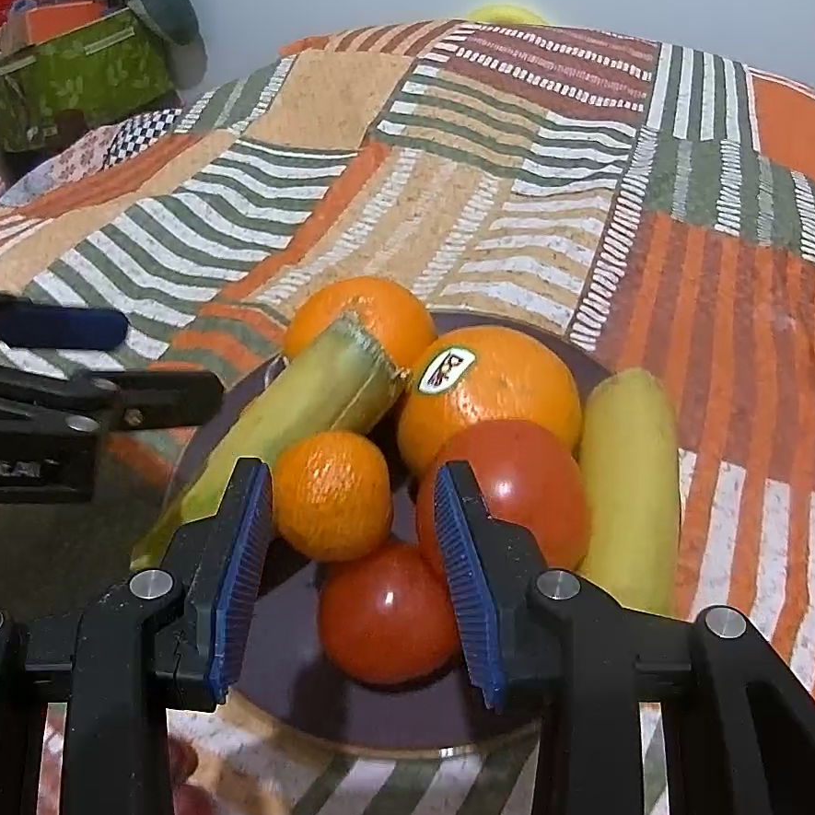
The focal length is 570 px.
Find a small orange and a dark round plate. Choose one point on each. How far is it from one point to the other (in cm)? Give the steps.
Small orange: at (331, 480), depth: about 14.9 cm
Dark round plate: at (290, 680), depth: about 16.0 cm
Difference in the image plane: about 7.4 cm
Depth difference = 16.0 - 14.9 = 1.1 cm
Straight-line distance = sqrt(difference in the image plane^2 + depth difference^2) = sqrt(7.4^2 + 1.1^2) = 7.5 cm
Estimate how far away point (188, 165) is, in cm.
44.3
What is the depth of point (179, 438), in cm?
24.7
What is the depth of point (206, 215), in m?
0.403
